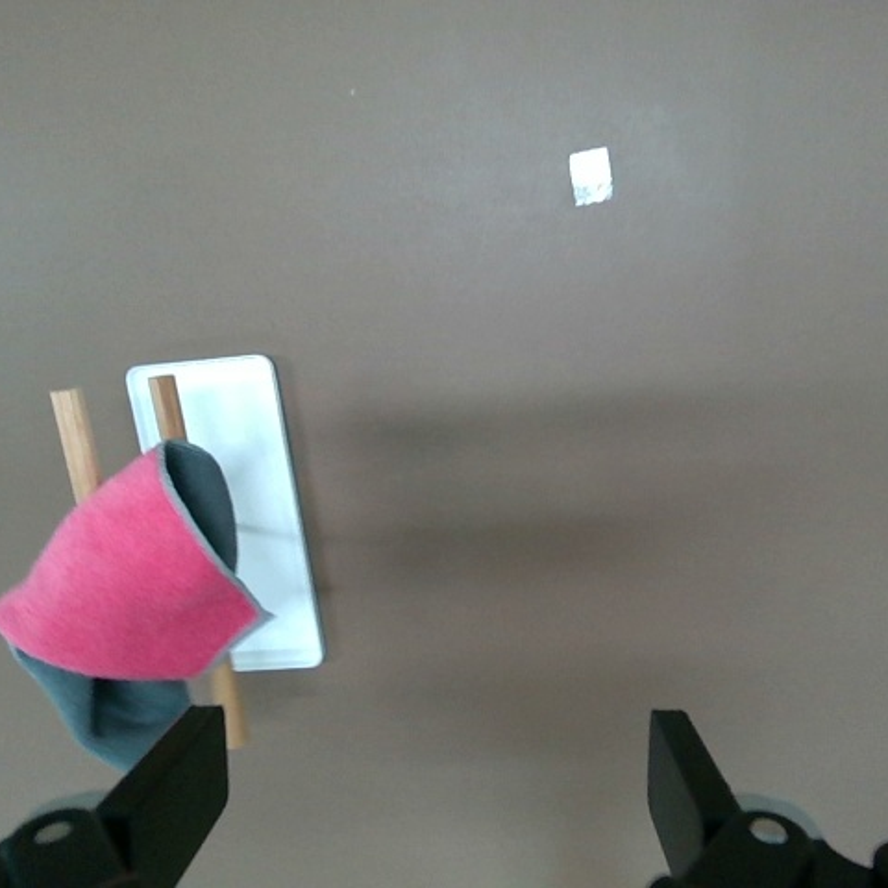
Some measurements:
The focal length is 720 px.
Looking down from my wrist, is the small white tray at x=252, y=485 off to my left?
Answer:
Yes
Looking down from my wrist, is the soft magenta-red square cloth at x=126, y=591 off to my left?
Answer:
Yes
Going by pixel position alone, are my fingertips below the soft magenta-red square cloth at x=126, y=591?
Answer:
Yes
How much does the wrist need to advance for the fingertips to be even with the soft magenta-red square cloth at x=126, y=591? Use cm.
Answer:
Around 20.9 centimeters
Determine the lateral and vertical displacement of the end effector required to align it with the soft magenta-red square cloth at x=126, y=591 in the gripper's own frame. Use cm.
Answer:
Left 18.0 centimeters / down 3.0 centimeters
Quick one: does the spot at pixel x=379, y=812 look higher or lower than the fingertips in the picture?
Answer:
Lower
